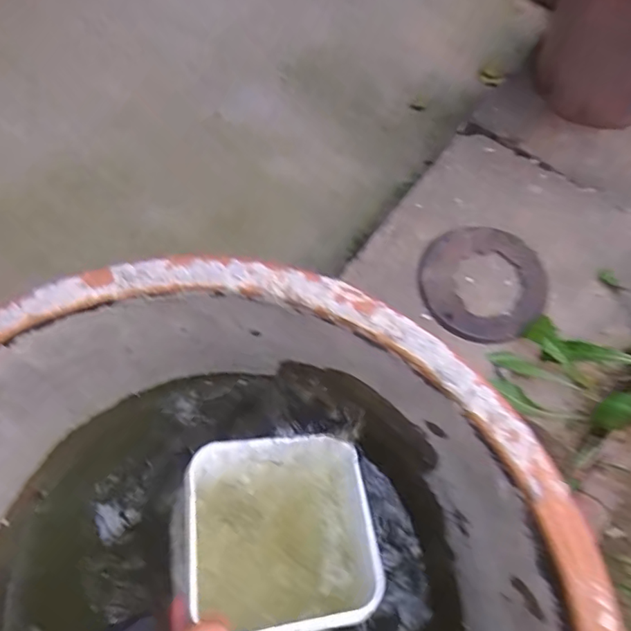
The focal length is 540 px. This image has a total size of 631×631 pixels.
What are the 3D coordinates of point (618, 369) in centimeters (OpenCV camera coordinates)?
(49.9, 8.8, 88.7)

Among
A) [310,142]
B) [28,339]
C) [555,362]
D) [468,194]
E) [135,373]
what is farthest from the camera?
[310,142]

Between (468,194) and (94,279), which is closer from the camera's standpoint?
(94,279)

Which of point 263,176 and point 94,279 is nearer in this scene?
point 94,279

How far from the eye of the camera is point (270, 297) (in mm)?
482

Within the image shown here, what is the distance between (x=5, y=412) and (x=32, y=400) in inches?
1.09

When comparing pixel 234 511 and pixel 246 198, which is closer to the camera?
pixel 234 511

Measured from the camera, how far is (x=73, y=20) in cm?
155.2

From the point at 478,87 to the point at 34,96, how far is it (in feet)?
3.82

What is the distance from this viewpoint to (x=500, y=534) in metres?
0.51

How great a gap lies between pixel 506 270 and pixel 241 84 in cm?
99.3

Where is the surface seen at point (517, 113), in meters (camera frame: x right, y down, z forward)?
(0.411, -0.409, 1.093)

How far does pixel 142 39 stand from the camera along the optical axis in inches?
63.27

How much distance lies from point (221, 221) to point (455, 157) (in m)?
0.64

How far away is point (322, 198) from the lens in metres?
1.38

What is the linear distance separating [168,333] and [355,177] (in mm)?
876

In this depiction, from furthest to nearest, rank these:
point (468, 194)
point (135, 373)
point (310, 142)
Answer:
point (310, 142), point (468, 194), point (135, 373)

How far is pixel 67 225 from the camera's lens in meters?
1.38

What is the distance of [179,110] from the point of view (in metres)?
1.51

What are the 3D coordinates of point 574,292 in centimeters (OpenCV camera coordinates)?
(46.8, -4.2, 97.4)

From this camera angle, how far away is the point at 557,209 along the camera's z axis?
3.386 feet

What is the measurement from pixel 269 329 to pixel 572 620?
365mm

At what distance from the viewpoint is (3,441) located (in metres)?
0.56
